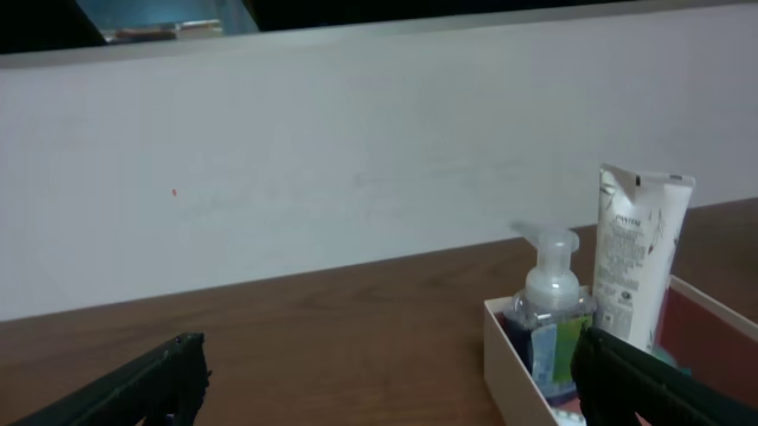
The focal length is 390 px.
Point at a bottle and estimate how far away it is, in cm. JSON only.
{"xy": [553, 305], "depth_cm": 31.3}
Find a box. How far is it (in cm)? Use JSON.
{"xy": [706, 335], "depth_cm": 33.7}
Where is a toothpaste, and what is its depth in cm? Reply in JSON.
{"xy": [643, 197], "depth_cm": 29.6}
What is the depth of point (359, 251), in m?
0.661
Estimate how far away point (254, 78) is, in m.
0.551
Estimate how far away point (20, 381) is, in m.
0.456
